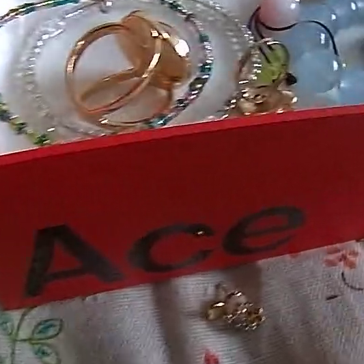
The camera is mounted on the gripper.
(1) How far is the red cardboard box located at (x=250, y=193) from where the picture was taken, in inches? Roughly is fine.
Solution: It's about 4 in away.
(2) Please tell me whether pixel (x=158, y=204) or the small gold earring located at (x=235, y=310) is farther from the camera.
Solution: The small gold earring located at (x=235, y=310), by depth.
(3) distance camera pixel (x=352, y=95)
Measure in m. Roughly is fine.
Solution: Close to 0.12 m.
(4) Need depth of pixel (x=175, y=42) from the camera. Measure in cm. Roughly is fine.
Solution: Somewhere near 11 cm.
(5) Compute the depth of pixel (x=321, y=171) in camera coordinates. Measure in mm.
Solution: 105 mm.
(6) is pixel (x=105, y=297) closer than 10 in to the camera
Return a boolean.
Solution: True
